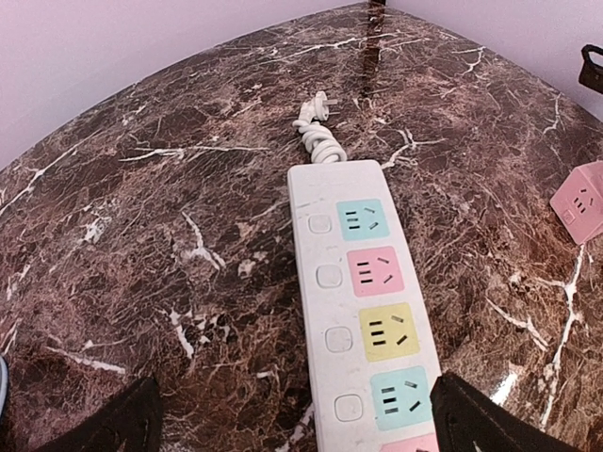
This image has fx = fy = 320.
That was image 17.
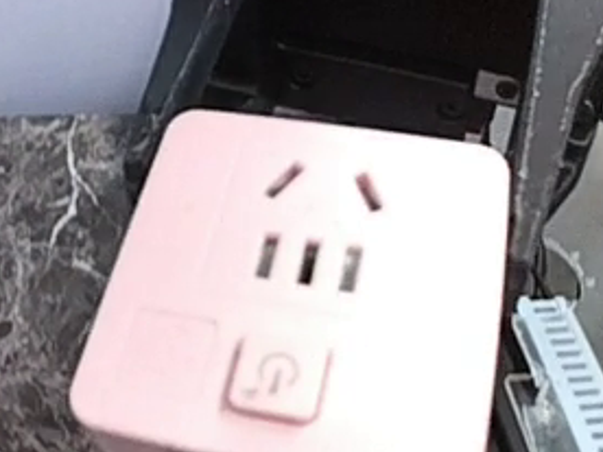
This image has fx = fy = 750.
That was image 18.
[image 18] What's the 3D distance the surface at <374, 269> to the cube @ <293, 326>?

1.5 cm

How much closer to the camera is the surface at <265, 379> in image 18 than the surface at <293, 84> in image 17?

28.9 cm

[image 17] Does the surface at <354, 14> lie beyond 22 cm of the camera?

Yep

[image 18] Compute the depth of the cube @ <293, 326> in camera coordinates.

10.6 cm

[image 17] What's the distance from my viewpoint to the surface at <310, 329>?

18.7 cm

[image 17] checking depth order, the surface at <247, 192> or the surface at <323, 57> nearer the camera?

The surface at <247, 192>

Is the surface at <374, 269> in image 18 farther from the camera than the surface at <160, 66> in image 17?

Nope

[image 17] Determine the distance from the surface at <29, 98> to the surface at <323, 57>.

44.6 cm

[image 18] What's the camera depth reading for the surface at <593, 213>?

58.7 cm

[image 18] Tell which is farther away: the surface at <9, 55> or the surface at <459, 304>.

The surface at <9, 55>

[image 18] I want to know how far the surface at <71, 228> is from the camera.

51.8 cm

